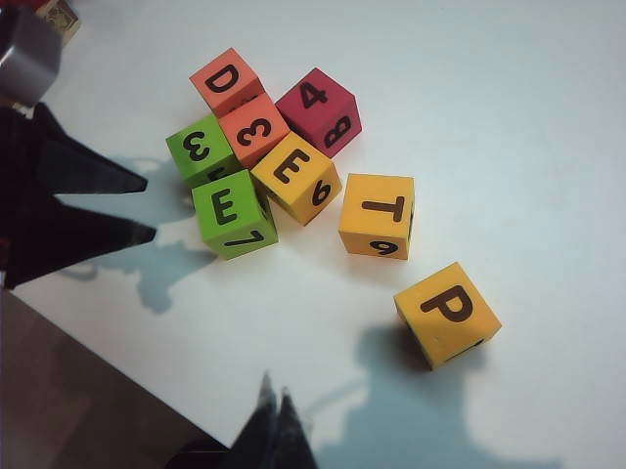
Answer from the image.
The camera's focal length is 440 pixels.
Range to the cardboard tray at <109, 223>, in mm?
Not in this picture
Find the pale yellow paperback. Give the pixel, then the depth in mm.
No pale yellow paperback in view
